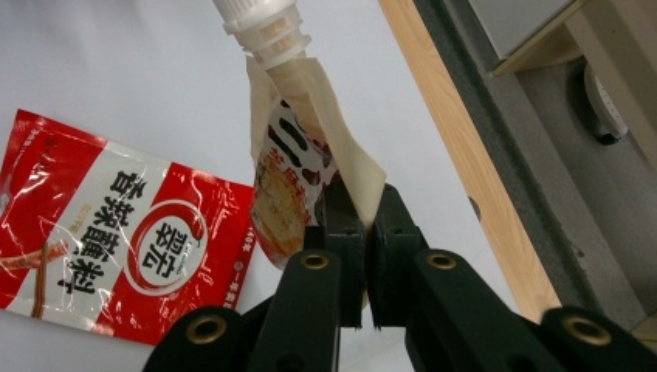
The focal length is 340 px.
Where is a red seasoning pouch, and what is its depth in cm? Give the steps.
Position in the image: (126, 231)
Opposite edges: (90, 329), (143, 154)
Span in the image = sqrt((143 - 90)^2 + (329 - 154)^2) = 183 px
Actual span: about 15.4 cm
Distance from the camera = focal length * actual span / span in the image = 340 * 15.4 / 183 = 28.6 cm
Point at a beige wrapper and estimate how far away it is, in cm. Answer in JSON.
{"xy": [295, 81], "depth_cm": 8.7}
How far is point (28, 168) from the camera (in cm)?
27.0
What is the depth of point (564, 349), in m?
0.05
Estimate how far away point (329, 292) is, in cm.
6.1
